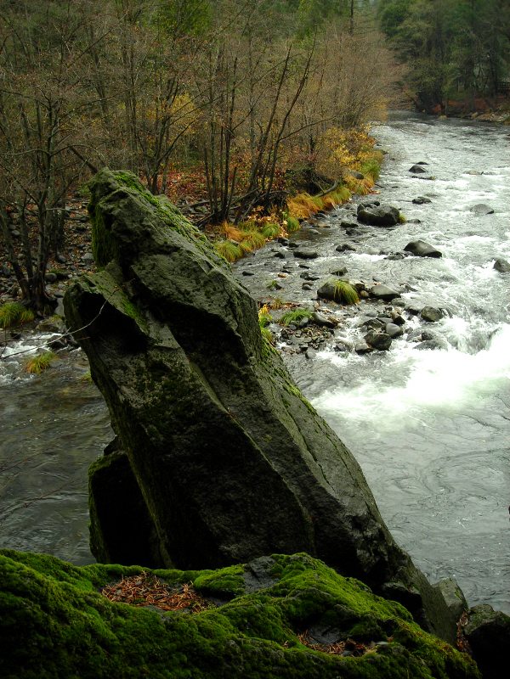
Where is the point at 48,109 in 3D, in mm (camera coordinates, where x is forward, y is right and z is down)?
(13930, -4645, -5179)

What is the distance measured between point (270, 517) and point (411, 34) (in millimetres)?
76771

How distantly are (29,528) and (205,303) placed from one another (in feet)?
14.7

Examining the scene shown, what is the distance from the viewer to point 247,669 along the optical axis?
3047 mm

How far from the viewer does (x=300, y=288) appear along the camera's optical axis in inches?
739

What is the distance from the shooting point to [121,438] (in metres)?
6.50

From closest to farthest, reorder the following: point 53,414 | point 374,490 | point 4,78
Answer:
point 374,490
point 53,414
point 4,78

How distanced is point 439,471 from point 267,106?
61.1 feet

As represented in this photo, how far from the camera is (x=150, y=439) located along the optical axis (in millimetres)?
5602

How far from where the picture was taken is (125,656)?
281 cm

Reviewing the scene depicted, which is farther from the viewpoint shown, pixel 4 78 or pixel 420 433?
pixel 4 78

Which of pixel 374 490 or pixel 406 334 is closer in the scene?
pixel 374 490

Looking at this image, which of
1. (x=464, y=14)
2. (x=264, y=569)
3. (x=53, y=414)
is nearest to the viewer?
(x=264, y=569)

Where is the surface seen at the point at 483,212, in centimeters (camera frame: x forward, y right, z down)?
(2625, 965, -537)

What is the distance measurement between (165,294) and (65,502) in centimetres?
446

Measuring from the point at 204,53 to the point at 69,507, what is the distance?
16.3 m

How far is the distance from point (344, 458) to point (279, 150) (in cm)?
2252

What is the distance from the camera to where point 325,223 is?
2630 cm

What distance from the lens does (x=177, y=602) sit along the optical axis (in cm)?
408

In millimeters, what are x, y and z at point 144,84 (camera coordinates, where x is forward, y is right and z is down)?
(18953, -3361, -7800)

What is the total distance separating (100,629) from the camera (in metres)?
2.82

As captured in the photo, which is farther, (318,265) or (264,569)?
(318,265)

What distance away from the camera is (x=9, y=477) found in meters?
9.80
